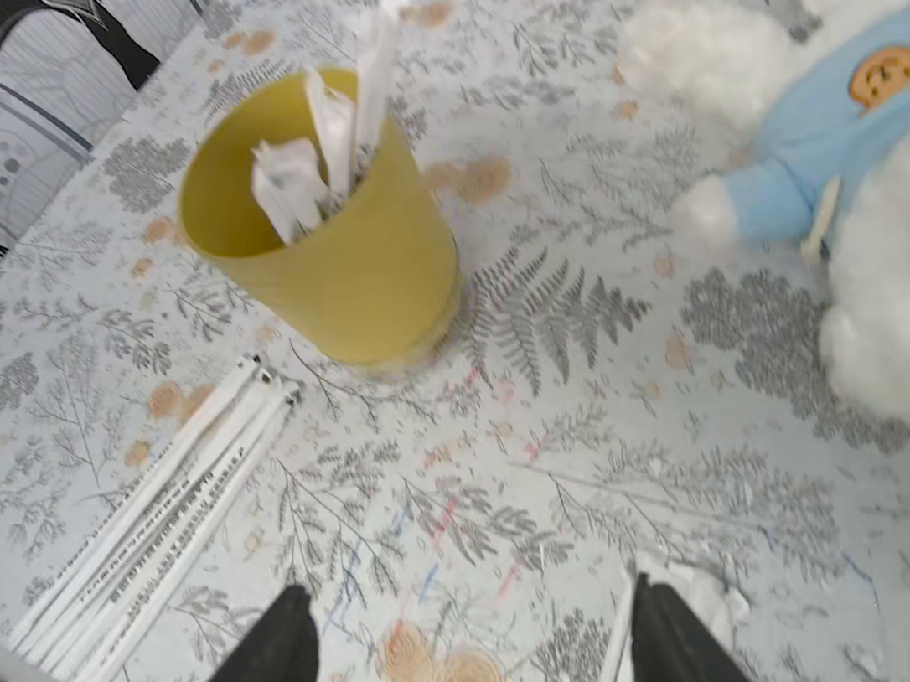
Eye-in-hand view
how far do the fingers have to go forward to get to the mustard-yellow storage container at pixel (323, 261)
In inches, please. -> About 6.7in, forward only.
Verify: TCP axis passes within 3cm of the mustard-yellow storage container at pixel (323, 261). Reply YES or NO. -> NO
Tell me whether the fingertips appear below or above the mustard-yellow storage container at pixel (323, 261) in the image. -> In the image, the fingertips are below the mustard-yellow storage container at pixel (323, 261).
